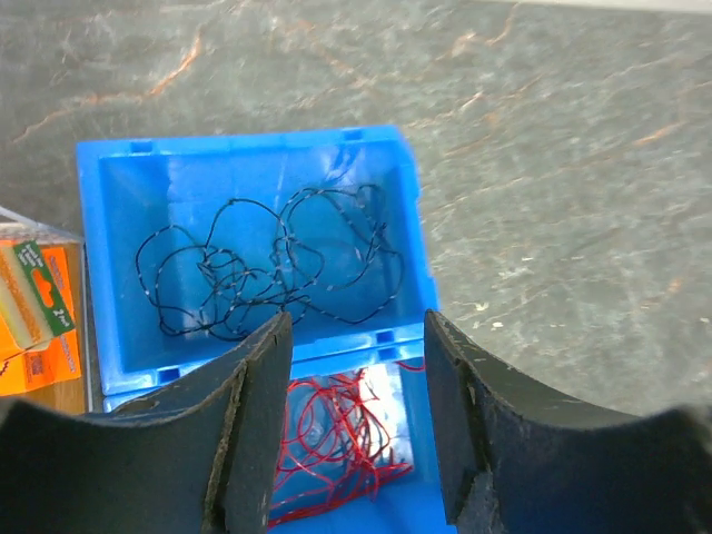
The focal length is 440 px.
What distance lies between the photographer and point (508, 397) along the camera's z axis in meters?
0.078

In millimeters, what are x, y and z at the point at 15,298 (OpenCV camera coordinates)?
(-218, 19, 271)

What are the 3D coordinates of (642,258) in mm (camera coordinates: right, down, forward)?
(313, -10, 484)

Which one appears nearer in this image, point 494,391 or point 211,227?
point 494,391

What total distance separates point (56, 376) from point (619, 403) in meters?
0.523

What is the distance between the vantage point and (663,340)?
480mm

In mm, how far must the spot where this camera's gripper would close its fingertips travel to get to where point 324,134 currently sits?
185

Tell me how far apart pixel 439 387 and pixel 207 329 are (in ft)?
0.951

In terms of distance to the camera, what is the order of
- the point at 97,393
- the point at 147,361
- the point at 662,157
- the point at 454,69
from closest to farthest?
the point at 147,361 → the point at 97,393 → the point at 454,69 → the point at 662,157

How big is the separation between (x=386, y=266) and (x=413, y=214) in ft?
0.205

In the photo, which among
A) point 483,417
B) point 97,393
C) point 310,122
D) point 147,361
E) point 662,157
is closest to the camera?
point 483,417

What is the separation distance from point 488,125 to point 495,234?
0.116 m

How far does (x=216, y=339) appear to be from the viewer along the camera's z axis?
36.6cm

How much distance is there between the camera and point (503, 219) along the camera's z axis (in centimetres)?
44.8

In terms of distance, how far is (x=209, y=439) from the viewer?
72 millimetres

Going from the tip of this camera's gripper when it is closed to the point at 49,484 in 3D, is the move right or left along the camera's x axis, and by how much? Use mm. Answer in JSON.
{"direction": "left", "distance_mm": 28}

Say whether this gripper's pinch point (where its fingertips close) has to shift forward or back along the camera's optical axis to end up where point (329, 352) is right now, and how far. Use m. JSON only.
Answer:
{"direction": "forward", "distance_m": 0.131}

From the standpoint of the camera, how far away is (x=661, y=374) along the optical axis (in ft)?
1.557

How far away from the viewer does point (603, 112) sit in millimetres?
493

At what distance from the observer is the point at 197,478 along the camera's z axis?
67 millimetres

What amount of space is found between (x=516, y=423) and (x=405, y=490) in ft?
1.178

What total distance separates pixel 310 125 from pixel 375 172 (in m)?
0.083

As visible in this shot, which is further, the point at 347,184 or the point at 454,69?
the point at 454,69

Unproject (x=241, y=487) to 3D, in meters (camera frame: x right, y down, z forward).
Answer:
(-0.025, 0.045, 0.089)

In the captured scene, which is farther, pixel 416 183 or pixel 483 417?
pixel 416 183

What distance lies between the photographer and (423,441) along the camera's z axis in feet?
1.260

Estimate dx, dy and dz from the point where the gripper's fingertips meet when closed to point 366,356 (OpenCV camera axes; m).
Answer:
(0.005, 0.039, 0.137)
